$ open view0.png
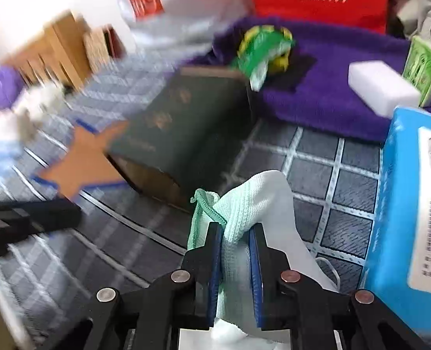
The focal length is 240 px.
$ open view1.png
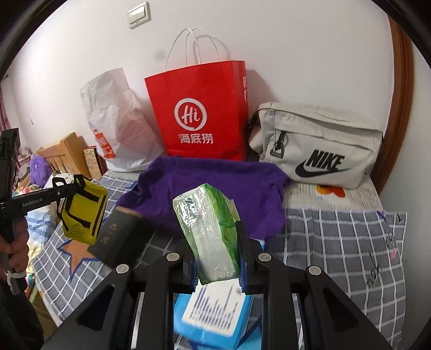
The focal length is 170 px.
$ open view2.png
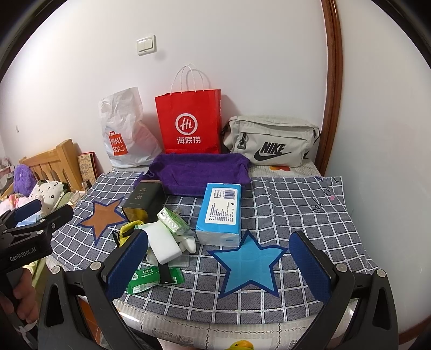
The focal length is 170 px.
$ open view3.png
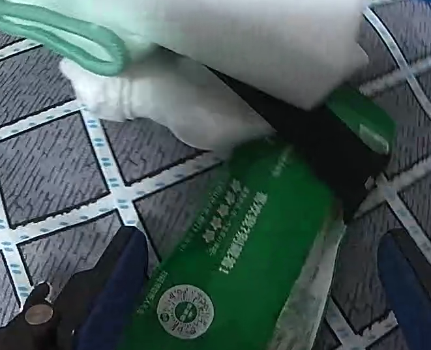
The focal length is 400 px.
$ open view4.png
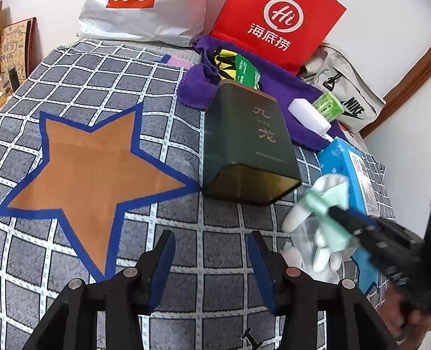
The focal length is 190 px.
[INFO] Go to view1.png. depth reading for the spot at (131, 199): 358 millimetres
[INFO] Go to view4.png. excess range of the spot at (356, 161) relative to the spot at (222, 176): 105 millimetres
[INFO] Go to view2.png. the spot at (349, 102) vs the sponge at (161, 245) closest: the sponge at (161, 245)
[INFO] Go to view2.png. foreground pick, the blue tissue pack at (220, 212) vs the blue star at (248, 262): the blue star
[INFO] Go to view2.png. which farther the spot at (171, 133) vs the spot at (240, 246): the spot at (171, 133)
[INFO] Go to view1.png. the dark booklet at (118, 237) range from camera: 240 millimetres
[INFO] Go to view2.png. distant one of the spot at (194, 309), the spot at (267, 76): the spot at (267, 76)
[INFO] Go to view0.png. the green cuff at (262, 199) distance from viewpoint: 119 millimetres
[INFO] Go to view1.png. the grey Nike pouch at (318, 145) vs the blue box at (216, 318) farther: the grey Nike pouch
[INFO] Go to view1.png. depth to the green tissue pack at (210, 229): 93 millimetres
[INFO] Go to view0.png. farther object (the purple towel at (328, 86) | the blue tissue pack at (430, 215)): the purple towel
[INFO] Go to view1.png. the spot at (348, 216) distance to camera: 277 millimetres
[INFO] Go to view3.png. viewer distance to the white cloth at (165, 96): 124 millimetres
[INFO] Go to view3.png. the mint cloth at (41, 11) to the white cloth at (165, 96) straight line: 51 millimetres
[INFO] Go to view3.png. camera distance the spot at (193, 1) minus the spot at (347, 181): -27 millimetres
